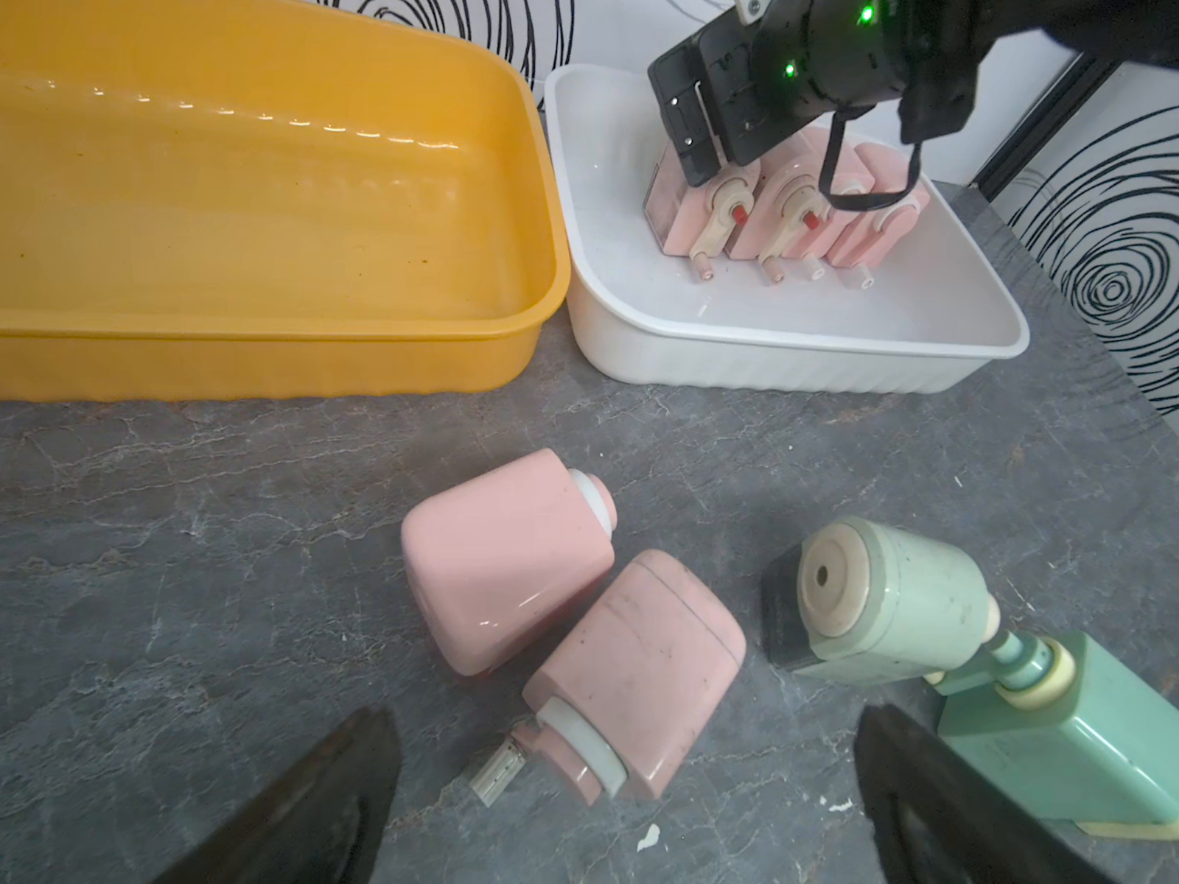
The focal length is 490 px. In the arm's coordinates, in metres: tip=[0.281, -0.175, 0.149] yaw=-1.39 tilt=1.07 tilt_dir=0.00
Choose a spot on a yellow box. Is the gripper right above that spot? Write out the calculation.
Yellow box: at (242, 197)
Going straight down, the gripper lands at: (550, 749)
Error right in the picture ≈ -0.202 m
Error up in the picture ≈ 0.277 m
Picture right, in the arm's axes = (cos(yaw), sin(yaw)) = (cos(-1.39), sin(-1.39)) = (0.180, -0.984)
Picture up, in the arm's axes = (-sin(yaw), cos(yaw)) = (0.984, 0.180)
Move = error right × picture right + error up × picture up = -0.202 × (0.180, -0.984) + 0.277 × (0.984, 0.180) = (0.236, 0.249) m
Goal = tip + move = (0.281, -0.175) + (0.236, 0.249) = (0.517, 0.074) m
Distance to move = √(0.236² + 0.249²) = 0.343 m
Lined up (within 0.02 m)? 0.343 ≥ 0.02, so no
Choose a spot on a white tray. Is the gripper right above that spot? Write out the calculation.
White tray: at (600, 115)
Going straight down, the gripper lands at: (550, 749)
Error right in the picture ≈ 0.012 m
Error up in the picture ≈ 0.409 m
Picture right, in the arm's axes = (cos(yaw), sin(yaw)) = (cos(-1.39), sin(-1.39)) = (0.180, -0.984)
Picture up, in the arm's axes = (-sin(yaw), cos(yaw)) = (0.984, 0.180)
Move = error right × picture right + error up × picture up = 0.012 × (0.180, -0.984) + 0.409 × (0.984, 0.180) = (0.405, 0.062) m
Goal = tip + move = (0.281, -0.175) + (0.405, 0.062) = (0.686, -0.113) m
Distance to move = √(0.405² + 0.062²) = 0.410 m
Lined up (within 0.02 m)? 0.410 ≥ 0.02, so no
